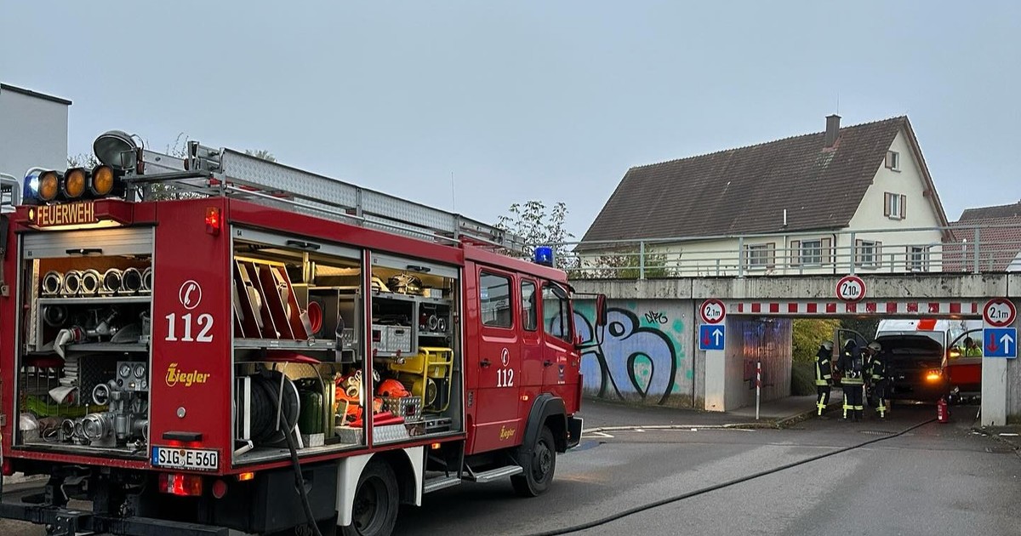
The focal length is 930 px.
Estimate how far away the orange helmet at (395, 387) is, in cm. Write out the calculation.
Endpoints: (376, 391), (411, 394)
Physical span ≈ 28.7 cm
Span in the image = √((411 − 376)² + (394 − 391)²) = 35 px
Depth = focal length × physical span / span in the image = 930 × 28.7 / 35 = 762.6 cm
